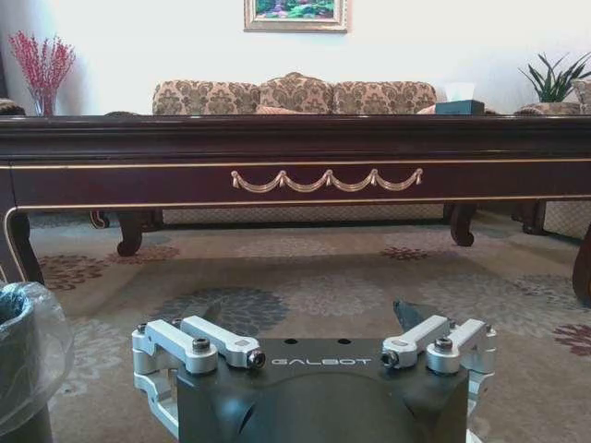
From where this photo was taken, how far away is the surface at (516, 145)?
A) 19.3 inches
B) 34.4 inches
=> B
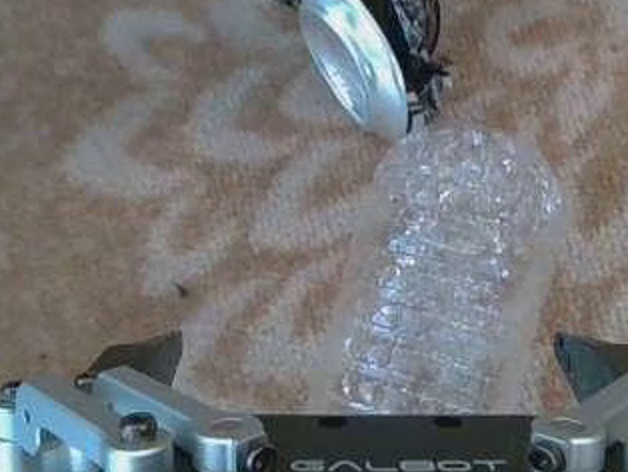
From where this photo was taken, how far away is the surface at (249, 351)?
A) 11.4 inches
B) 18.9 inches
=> A
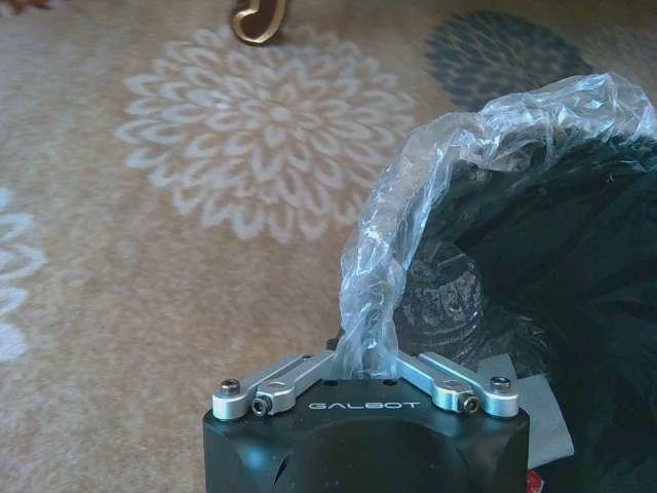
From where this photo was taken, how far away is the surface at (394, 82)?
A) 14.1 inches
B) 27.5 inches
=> B
